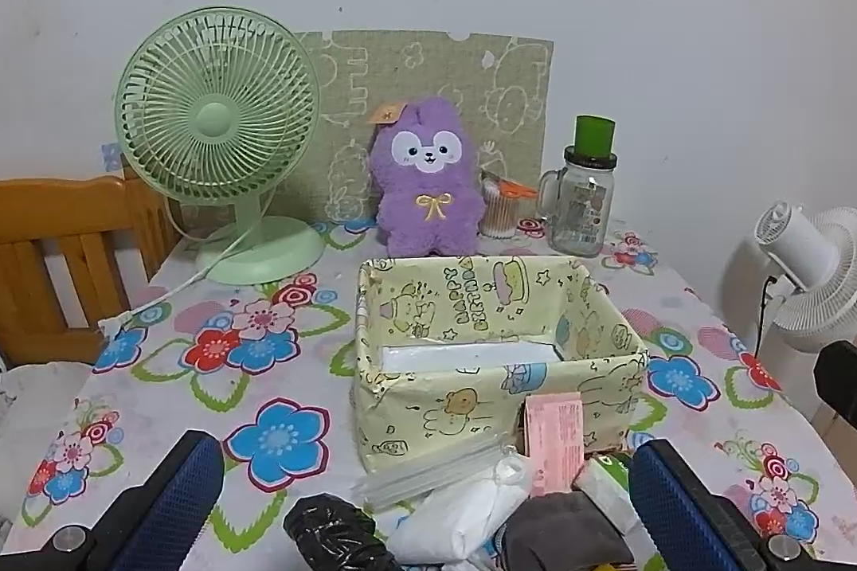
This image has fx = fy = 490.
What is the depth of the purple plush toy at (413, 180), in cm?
63.4
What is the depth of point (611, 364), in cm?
30.1
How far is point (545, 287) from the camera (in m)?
0.44
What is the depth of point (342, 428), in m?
0.38
